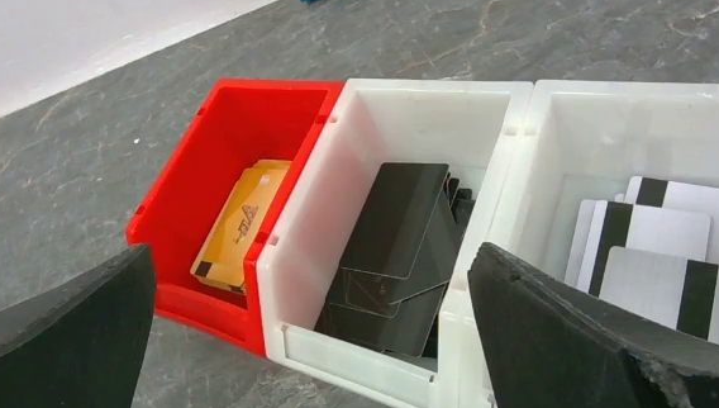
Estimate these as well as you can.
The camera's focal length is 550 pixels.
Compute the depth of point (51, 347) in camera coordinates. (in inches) 3.4 in
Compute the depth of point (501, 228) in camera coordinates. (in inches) 10.3 in
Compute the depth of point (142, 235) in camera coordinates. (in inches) 14.6 in
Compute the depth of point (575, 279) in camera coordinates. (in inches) 12.0 in
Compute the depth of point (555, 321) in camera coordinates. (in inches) 3.9 in
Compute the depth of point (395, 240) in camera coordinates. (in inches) 13.8 in
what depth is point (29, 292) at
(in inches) 19.4 in
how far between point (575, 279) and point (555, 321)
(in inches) 8.7 in
